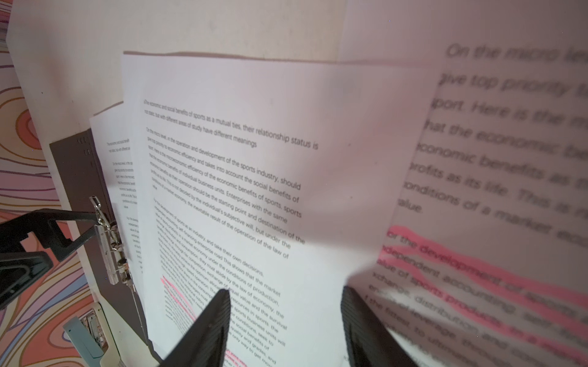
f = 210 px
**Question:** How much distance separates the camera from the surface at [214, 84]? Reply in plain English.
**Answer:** Approximately 0.111 meters.

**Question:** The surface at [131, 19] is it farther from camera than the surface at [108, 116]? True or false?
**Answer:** false

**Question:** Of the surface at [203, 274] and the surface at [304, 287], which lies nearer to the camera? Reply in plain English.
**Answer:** Pretty sure it's the surface at [304, 287].

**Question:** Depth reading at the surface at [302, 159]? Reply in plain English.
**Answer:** The surface at [302, 159] sits about 0.092 meters away.

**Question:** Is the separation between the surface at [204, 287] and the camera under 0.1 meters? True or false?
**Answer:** false

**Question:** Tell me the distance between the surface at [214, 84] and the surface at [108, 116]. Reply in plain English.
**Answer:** 0.160 meters

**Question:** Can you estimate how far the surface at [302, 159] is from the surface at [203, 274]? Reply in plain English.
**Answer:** My estimate is 0.130 meters.

